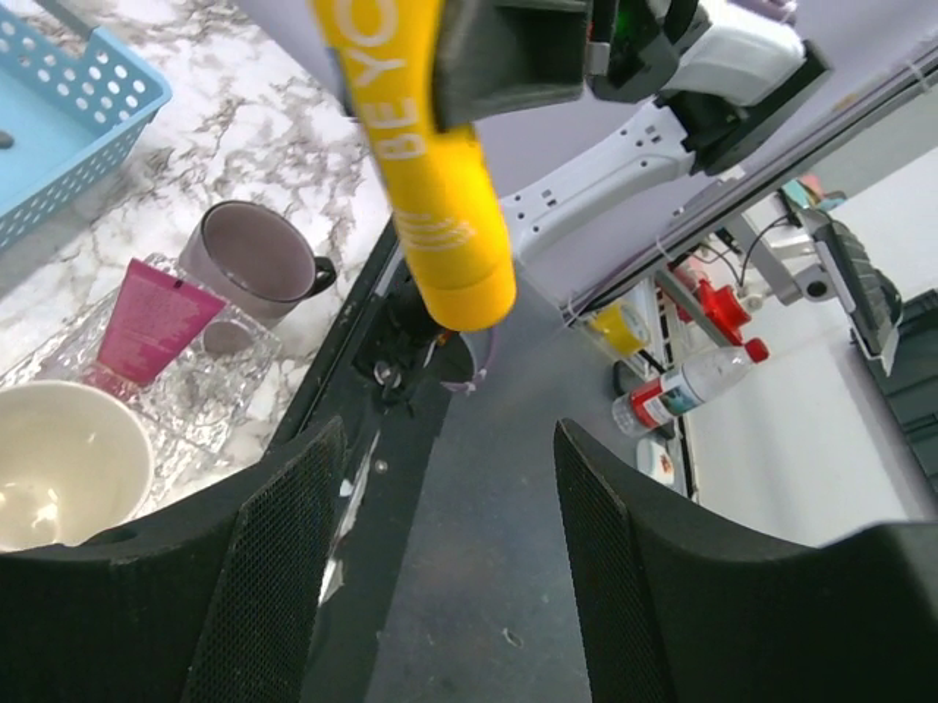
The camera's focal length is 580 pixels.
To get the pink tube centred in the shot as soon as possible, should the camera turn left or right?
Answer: left
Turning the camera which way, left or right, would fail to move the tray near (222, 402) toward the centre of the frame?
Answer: right
